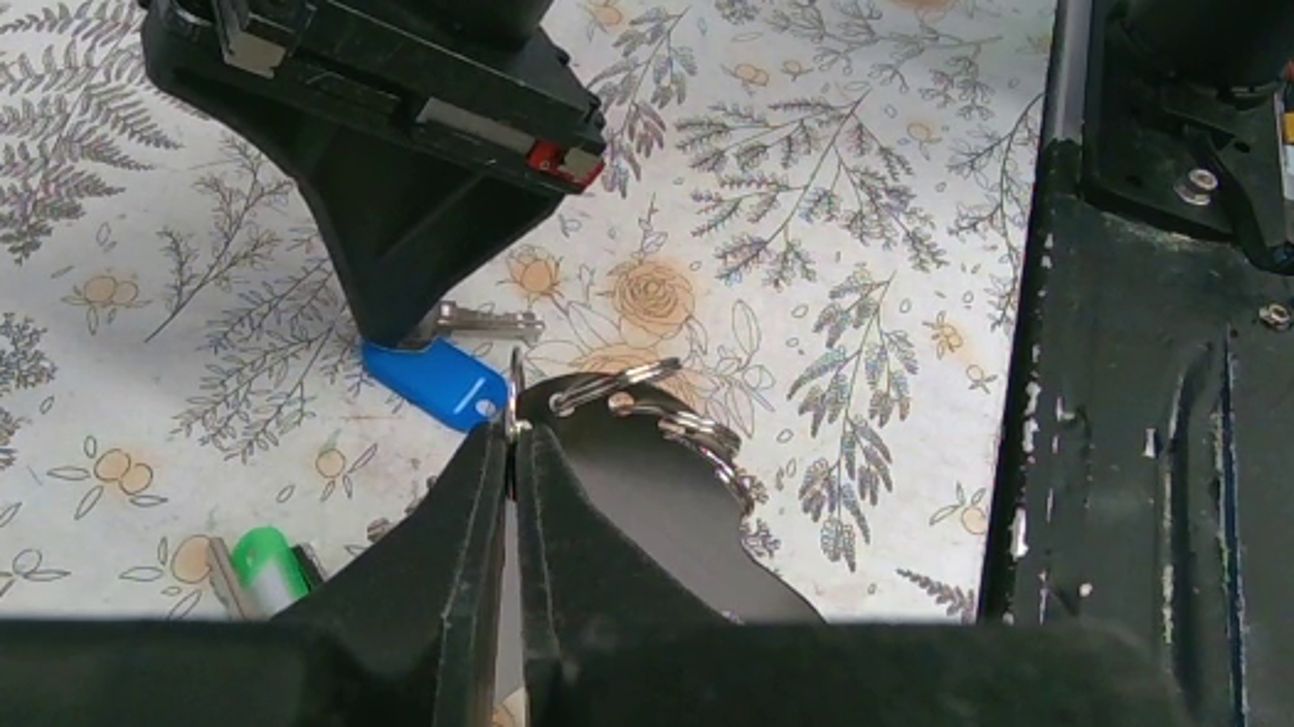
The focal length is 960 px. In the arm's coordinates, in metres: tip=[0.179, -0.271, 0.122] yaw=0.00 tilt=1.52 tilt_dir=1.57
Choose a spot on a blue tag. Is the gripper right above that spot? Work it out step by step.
Blue tag: pixel (444, 383)
Going straight down, the gripper lands at: (471, 664)
Error right in the image ≈ -0.011 m
Error up in the image ≈ 0.077 m
Image right, in the arm's axes = (cos(yaw), sin(yaw)) = (cos(0.00), sin(0.00)) = (1.000, 0.000)
Image up, in the arm's axes = (-sin(yaw), cos(yaw)) = (0.000, 1.000)
Move = error right × image right + error up × image up = -0.011 × (1.000, 0.000) + 0.077 × (0.000, 1.000) = (-0.011, 0.077) m
Goal = tip + move = (0.179, -0.271) + (-0.011, 0.077) = (0.168, -0.194) m
Length of the move = √((-0.011)² + 0.077²) = 0.078 m
Lined up (within 0.02 m)? 0.078 ≥ 0.02, so no
